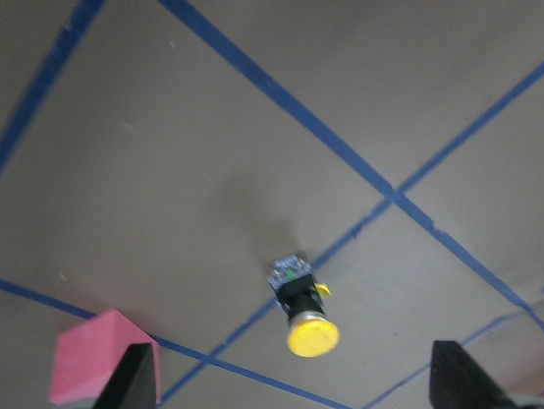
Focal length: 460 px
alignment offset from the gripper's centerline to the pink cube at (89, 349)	15 centimeters to the left, then 9 centimeters down
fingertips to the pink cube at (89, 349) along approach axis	19 centimeters
